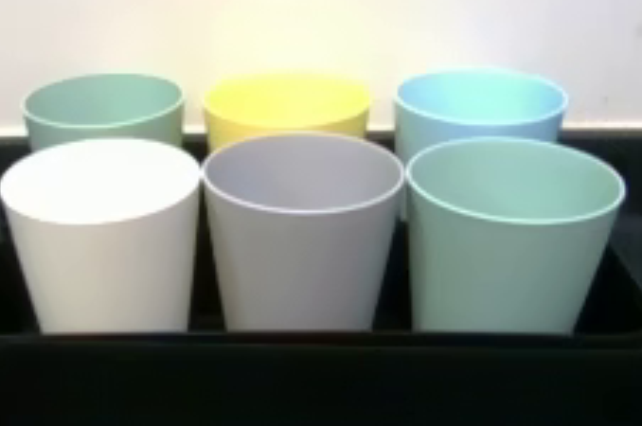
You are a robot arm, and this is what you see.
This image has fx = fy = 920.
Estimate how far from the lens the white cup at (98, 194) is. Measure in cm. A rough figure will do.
36 cm
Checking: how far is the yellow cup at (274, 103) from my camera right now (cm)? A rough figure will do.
42 cm
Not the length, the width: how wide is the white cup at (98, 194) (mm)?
66 mm
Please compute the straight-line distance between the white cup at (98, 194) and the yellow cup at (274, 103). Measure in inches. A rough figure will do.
4 in
